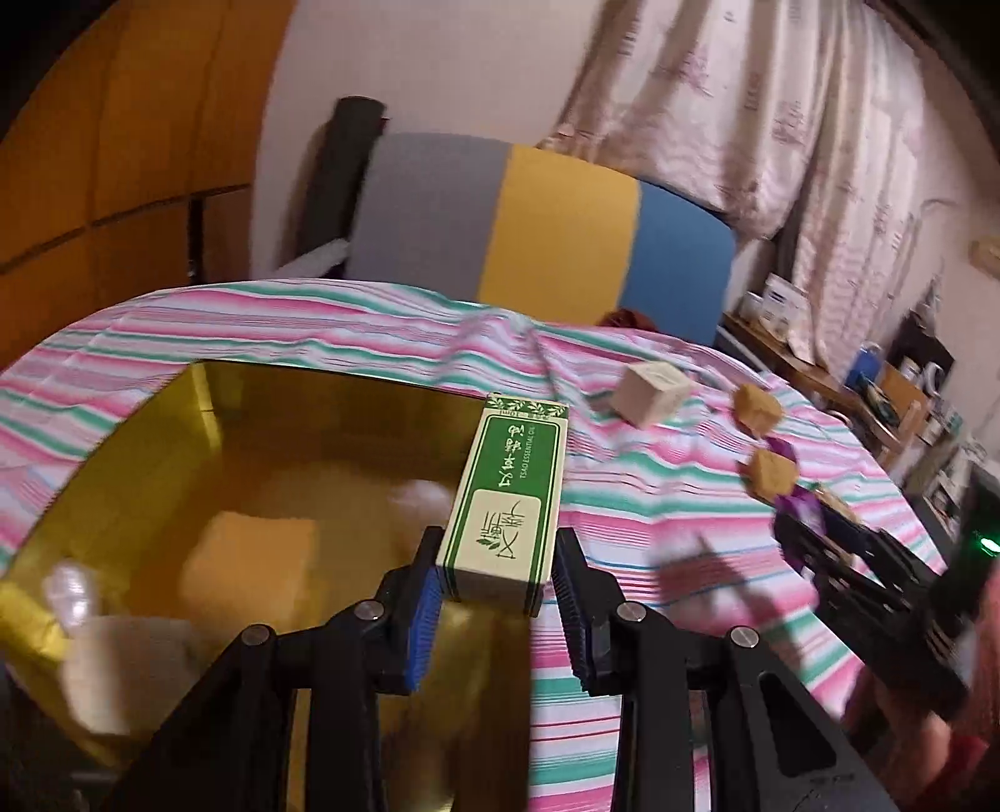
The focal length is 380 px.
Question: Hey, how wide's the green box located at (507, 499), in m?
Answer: 0.030

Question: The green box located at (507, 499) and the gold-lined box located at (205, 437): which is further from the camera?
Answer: gold-lined box

